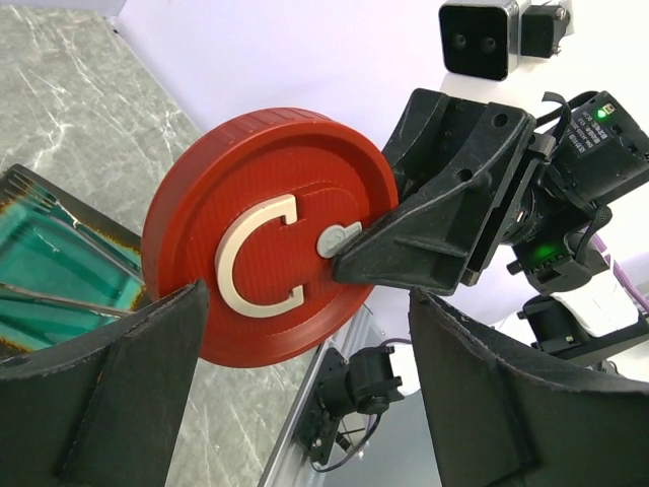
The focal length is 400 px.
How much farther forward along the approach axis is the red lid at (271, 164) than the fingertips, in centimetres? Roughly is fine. Around 4 cm forward.
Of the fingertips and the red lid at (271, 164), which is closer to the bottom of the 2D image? The fingertips are closer to the bottom edge than the red lid at (271, 164).
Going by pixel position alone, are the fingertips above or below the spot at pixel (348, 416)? The fingertips appear above the spot at pixel (348, 416) in the 2D image.
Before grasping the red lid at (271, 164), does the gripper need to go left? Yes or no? yes
